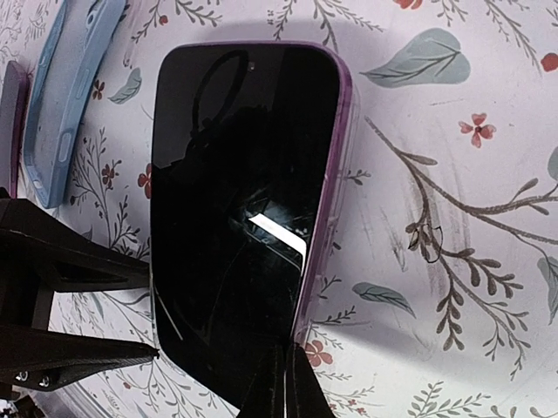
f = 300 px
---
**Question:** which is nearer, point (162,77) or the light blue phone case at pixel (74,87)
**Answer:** point (162,77)

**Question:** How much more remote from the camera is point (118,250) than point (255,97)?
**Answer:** ~6.4cm

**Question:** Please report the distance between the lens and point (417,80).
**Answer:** ~7.9cm

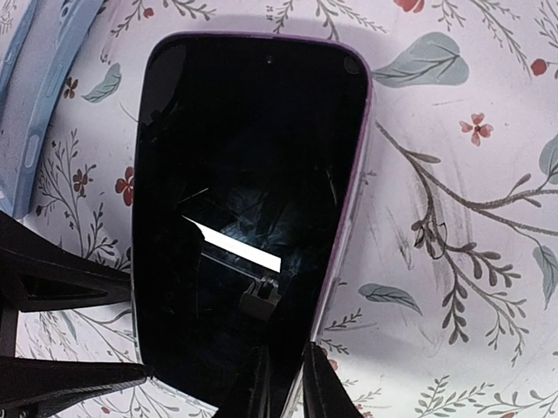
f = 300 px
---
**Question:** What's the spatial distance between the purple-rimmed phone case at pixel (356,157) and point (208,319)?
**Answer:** ~7.3cm

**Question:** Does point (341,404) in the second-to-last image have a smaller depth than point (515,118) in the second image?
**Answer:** no

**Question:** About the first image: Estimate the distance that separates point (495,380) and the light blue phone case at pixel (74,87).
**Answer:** ~24.1cm

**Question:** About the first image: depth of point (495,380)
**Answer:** ~8.2cm

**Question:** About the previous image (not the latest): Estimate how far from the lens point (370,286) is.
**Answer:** ~9.7cm

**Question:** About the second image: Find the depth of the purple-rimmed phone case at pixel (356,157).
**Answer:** ~8.1cm

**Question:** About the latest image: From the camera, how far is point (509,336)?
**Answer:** ~8.4cm

